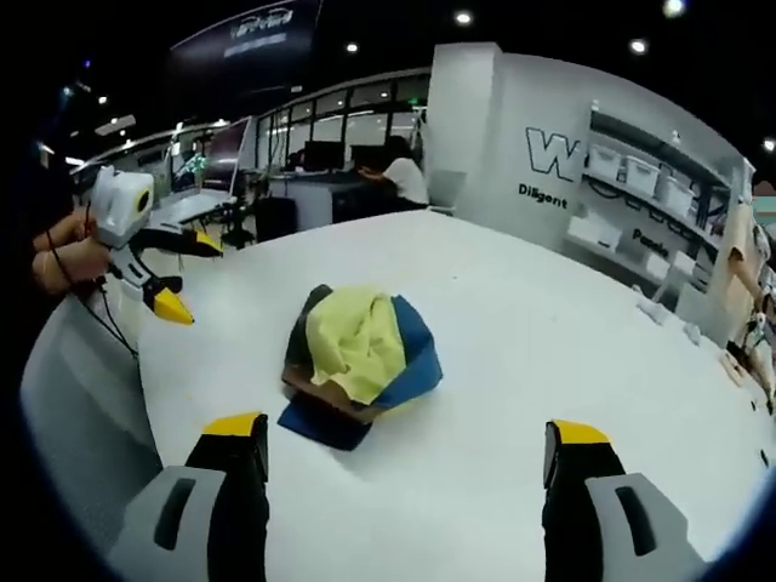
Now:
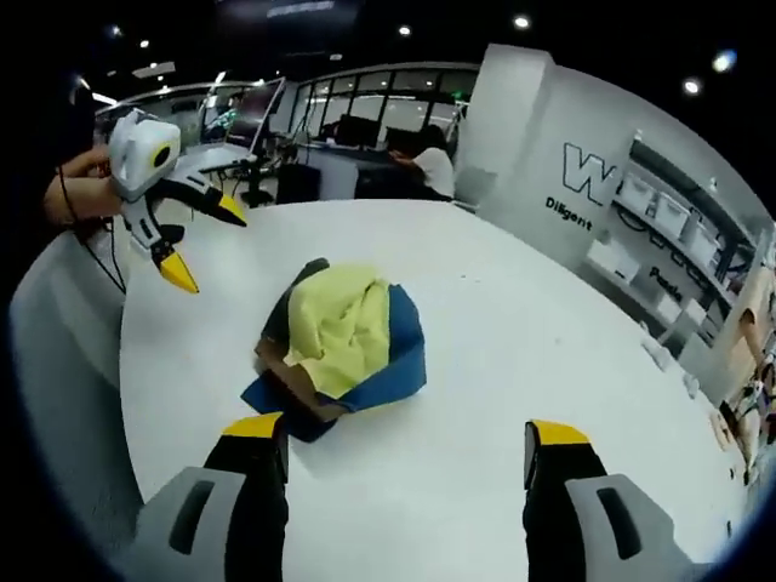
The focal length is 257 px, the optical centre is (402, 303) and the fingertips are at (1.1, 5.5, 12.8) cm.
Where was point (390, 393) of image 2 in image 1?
[412, 391]
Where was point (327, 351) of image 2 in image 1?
[351, 364]
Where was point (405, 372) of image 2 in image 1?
[422, 371]
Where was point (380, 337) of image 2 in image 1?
[393, 345]
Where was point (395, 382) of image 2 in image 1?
[415, 381]
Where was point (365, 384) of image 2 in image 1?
[390, 388]
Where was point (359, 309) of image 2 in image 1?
[370, 323]
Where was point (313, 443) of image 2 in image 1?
[353, 448]
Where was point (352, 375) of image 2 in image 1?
[377, 381]
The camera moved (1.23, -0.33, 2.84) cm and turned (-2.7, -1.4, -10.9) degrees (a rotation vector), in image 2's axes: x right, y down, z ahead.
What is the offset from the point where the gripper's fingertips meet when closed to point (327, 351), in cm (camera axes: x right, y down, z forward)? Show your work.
In image 1: (351, 364)
Lens distortion: small
Corrected for the turn = (351, 364) rotated by (2.7, 1.4, 10.9) degrees = (349, 341)
Parallax in x = 349 - 327 = 22 px
Pixels from centre = 349 - 402 = -53 px
Depth = (focal length · move right - pixels from centre · move ahead) / parallax = (257 · 1.23 - (-53) · 2.84) / 22 = (316.11 - (-150.52)) / 22 = 466.63 / 22 = 21.2 cm
Right of the camera ≈ -6.4 cm
Down from the camera ≈ 4.1 cm
Offset = (right, down, depth) - fingertips = (-6.4, 4.1, 21.2) - (1.1, 5.5, 12.8) = (-7.5, -1.4, 8.4) cm
Would closing now pinch that exact spot? no
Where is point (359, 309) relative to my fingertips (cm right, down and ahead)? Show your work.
In image 1: (370, 323)
Lens distortion: small
Corrected for the turn = (370, 323) rotated by (2.7, 1.4, 10.9) degrees = (374, 305)
Parallax in x = 374 - 359 = 15 px
Pixels from centre = 374 - 402 = -28 px
Depth = (focal length · move right - pixels from centre · move ahead) / parallax = (257 · 1.23 - (-28) · 2.84) / 15 = (316.11 - (-79.52)) / 15 = 395.63 / 15 = 26.4 cm
Right of the camera = (x - centre x) · depth / focal length = (359 - 402) · 26.4 / 257 = -4.4 cm
Down from the camera = (y - centre y) · depth / focal length = (309 - 303) · 26.4 / 257 = 0.6 cm
Offset = (right, down, depth) - fingertips = (-4.4, 0.6, 26.4) - (1.1, 5.5, 12.8) = (-5.5, -4.9, 13.6) cm
Would closing now pinch that exact spot? no
